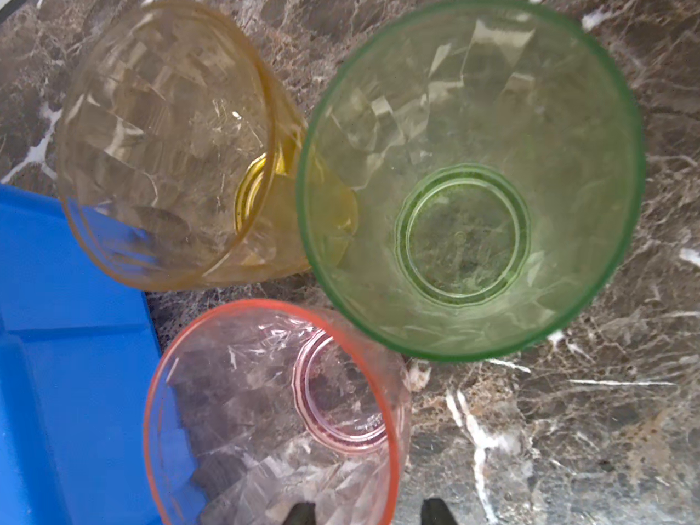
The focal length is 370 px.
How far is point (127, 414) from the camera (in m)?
0.186
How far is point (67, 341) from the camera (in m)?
0.166
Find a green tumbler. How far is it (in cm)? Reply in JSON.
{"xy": [470, 180], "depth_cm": 17.7}
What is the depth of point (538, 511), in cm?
17.3
